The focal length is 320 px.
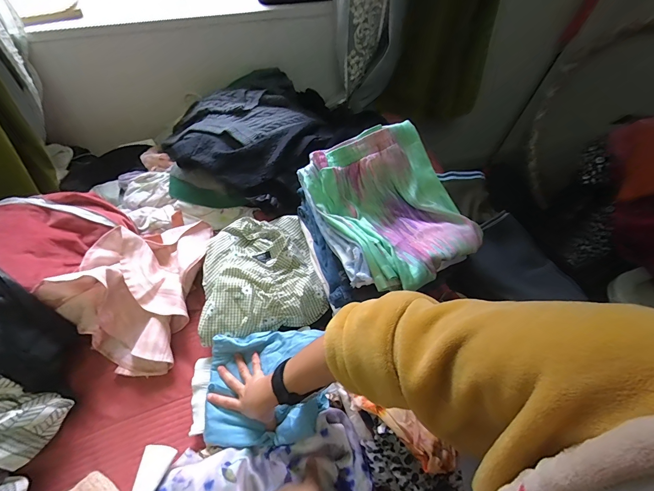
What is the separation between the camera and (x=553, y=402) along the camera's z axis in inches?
6.83

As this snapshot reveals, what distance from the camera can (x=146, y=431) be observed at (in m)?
0.612

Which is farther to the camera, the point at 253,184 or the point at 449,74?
the point at 449,74

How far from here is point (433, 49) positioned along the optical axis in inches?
44.14

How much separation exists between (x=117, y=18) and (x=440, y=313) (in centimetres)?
114.7

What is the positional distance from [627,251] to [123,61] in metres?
1.552

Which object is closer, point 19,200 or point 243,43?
point 19,200

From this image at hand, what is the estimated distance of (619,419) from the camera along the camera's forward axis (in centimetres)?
15.4

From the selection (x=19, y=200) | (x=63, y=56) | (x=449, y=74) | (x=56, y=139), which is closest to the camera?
(x=19, y=200)

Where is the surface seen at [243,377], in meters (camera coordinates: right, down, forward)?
(-0.158, 0.251, 0.614)

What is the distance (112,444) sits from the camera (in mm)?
603

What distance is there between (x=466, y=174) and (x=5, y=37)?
1.126 meters

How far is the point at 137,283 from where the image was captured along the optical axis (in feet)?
2.272

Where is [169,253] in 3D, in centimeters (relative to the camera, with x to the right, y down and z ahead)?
(-38.8, 2.0, 79.6)

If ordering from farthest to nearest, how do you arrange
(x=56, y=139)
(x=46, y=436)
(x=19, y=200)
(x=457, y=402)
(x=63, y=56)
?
(x=56, y=139)
(x=63, y=56)
(x=19, y=200)
(x=46, y=436)
(x=457, y=402)

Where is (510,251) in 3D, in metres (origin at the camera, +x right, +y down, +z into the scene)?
(0.390, 0.012, 0.685)

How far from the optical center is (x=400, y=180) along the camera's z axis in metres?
0.659

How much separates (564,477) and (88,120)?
4.427ft

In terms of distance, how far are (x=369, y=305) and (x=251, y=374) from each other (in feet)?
1.144

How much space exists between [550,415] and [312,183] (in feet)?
1.687

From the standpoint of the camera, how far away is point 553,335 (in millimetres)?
189

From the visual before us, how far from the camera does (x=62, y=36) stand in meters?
0.871

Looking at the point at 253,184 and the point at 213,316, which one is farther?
the point at 253,184
